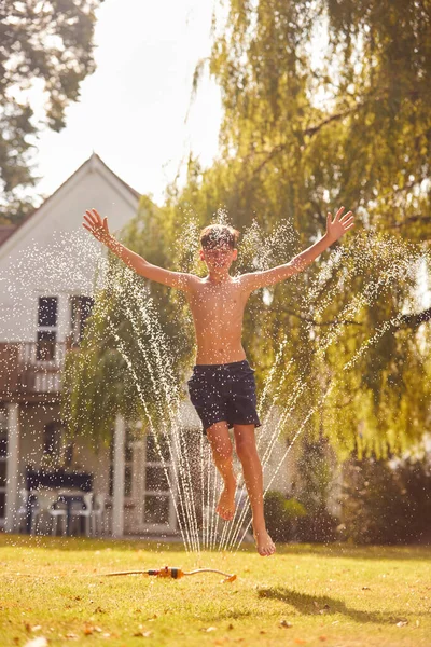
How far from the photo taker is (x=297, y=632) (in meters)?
6.02

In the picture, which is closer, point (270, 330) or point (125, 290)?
point (270, 330)

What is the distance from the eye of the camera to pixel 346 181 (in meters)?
14.0

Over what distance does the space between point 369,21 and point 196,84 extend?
7.90 ft

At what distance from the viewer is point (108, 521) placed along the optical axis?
21.3m

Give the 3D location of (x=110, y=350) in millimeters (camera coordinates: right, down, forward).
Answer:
(-1693, 443, 19031)

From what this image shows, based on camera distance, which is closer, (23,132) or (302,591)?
(302,591)

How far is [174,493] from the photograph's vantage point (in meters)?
20.7

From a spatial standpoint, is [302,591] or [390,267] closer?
[302,591]

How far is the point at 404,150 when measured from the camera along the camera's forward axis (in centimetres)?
1376

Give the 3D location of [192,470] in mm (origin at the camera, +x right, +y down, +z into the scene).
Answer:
(-386, 2449, 19656)

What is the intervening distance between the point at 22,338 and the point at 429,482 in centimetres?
851

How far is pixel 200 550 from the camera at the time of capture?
15641mm

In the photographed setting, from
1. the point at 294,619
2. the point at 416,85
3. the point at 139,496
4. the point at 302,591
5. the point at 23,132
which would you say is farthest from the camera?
the point at 23,132

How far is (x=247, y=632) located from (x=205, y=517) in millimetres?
13396

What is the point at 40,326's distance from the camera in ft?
74.7

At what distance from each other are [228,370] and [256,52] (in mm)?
7815

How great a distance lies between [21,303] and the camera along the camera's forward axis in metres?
23.5

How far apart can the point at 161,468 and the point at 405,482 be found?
16.5ft

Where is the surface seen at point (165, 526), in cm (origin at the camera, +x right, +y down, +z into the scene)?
(-89, 362, 2102)

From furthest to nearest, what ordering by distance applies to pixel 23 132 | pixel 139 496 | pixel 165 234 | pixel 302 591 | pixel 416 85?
pixel 23 132 → pixel 139 496 → pixel 165 234 → pixel 416 85 → pixel 302 591

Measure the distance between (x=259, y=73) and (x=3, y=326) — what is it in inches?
406

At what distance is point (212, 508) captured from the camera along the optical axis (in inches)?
754
